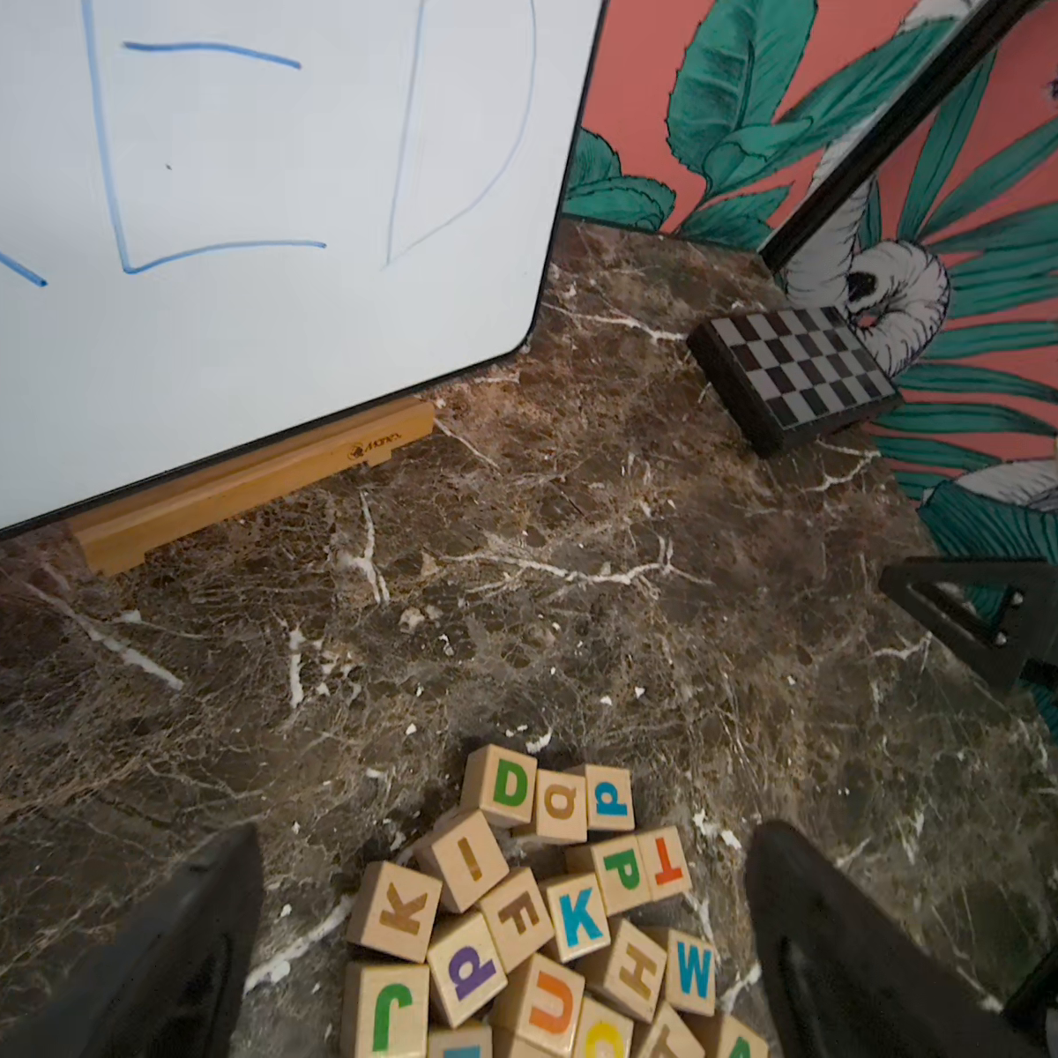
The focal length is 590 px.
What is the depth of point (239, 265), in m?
0.248
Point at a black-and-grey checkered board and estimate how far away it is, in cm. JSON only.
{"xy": [813, 372], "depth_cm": 65.1}
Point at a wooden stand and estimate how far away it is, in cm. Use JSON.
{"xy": [119, 531], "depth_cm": 25.3}
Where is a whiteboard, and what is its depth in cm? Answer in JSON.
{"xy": [55, 244], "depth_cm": 20.0}
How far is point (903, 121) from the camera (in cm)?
71.1
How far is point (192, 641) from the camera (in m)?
0.299
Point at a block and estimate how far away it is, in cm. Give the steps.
Position in the image: (396, 909)
Edges: (356, 897), (434, 923)
Size in the image = √((434 - 356)² + (923 - 897)²) = 82 px
True size ≈ 3.6 cm
Depth = focal length · true size / size in the image = 590 · 3.6 / 82 = 25.9 cm
